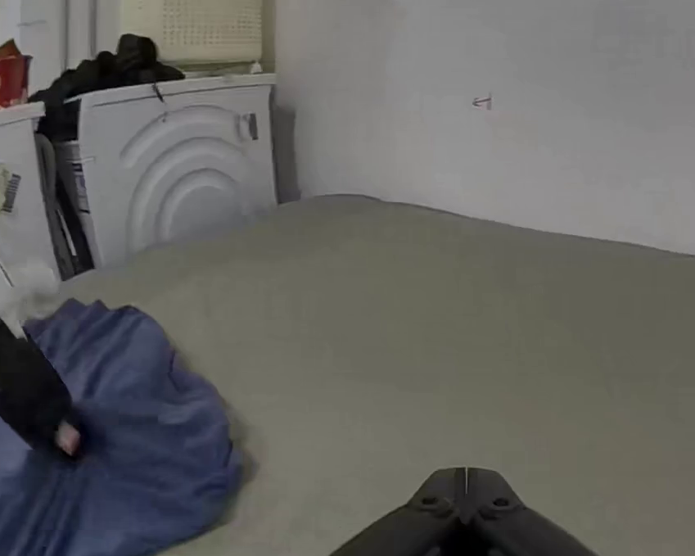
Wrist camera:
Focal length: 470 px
> what is distance of the spot at (460, 180) to the camera
a) 566 cm
b) 108 cm
c) 326 cm
d) 188 cm
b
> what is distance of the spot at (291, 38) to the camera
a) 89 cm
b) 129 cm
c) 189 cm
b
> what is distance of the spot at (482, 215) to the camera
a) 220 cm
b) 108 cm
b
> what is distance of the spot at (151, 404) to the camera
a) 45 cm
b) 24 cm
c) 86 cm
a
> what is distance of the spot at (494, 209) to the camera
a) 104 cm
b) 908 cm
c) 441 cm
d) 214 cm
a
